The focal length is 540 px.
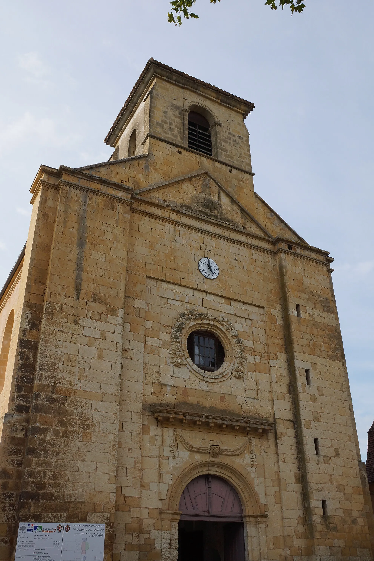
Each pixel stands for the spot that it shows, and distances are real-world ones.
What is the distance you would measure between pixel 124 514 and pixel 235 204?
8665 millimetres

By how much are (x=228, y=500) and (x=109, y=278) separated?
536 centimetres

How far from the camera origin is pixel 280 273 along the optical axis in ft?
48.5

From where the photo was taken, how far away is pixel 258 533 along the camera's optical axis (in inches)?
441

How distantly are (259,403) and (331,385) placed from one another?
236cm

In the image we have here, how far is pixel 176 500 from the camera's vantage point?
10515 mm

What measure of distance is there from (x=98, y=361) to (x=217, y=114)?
998 centimetres

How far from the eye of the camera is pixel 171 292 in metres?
12.5

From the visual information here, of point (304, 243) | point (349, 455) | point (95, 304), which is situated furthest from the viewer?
point (304, 243)

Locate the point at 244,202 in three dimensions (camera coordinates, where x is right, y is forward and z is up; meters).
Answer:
(1.65, 15.49, 2.26)

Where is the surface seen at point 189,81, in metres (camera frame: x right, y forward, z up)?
(0.07, 16.61, 6.19)

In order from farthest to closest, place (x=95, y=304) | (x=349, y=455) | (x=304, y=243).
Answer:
(x=304, y=243) → (x=349, y=455) → (x=95, y=304)

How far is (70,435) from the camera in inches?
375

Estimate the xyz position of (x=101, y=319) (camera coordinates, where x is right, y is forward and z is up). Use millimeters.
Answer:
(-1739, 10849, -790)

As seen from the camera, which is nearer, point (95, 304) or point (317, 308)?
point (95, 304)

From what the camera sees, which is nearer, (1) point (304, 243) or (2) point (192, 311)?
(2) point (192, 311)

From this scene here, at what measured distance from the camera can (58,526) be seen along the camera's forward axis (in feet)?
29.0

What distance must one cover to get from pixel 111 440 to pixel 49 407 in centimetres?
132

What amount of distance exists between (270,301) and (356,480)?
4.80 metres

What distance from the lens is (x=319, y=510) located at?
11.9m

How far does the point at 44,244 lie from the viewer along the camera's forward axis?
440 inches

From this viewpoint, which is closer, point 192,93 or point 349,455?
point 349,455

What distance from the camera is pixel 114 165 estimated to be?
13.3 meters
